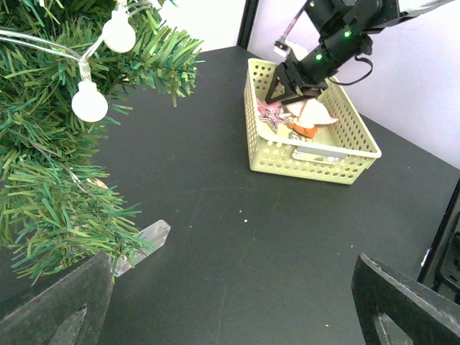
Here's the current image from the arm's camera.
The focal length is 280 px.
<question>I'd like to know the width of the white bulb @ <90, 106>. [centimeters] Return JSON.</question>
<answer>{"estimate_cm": 1.6}</answer>
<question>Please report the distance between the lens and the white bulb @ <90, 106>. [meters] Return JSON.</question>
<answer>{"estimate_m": 0.133}</answer>
